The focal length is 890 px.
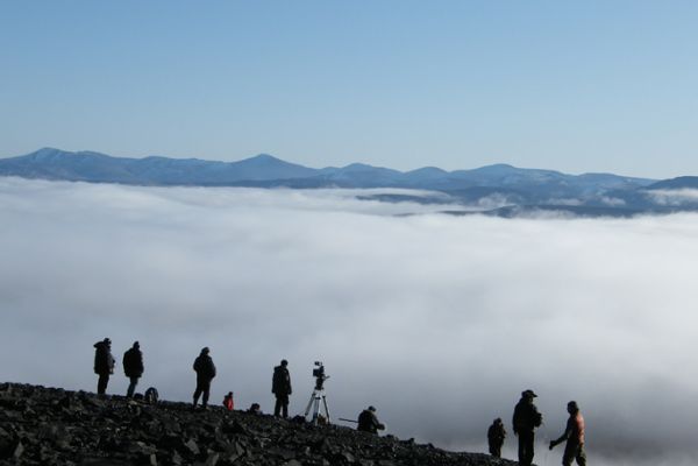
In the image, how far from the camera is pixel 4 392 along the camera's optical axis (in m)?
18.4

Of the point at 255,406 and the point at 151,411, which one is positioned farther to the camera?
the point at 255,406

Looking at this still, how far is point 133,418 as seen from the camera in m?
17.1

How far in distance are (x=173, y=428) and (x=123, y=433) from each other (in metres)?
1.16

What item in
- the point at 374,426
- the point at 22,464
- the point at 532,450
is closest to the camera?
the point at 22,464

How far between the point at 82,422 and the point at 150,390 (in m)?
5.70

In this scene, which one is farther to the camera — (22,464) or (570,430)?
(570,430)

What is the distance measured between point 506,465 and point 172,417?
23.1ft

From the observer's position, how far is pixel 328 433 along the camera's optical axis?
19.7 metres

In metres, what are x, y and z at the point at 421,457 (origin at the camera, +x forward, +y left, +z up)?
(17.86, -1.46, -4.51)

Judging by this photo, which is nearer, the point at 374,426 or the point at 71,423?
the point at 71,423

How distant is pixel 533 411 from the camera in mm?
16688

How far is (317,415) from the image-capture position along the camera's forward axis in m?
22.3

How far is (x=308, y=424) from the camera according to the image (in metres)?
21.0

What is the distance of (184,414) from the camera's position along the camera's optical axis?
63.9ft

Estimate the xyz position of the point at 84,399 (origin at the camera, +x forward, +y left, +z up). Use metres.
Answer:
(18.98, 5.67, -3.55)

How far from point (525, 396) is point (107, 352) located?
11.6 meters

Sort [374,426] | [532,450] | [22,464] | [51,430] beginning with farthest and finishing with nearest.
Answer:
[374,426]
[532,450]
[51,430]
[22,464]

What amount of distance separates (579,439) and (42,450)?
9370mm

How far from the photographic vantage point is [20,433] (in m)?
13.6

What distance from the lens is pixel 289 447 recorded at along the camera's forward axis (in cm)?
1650

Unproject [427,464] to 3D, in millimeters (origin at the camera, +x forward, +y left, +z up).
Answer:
(17078, -1512, -4447)

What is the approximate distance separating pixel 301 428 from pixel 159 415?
3672 millimetres
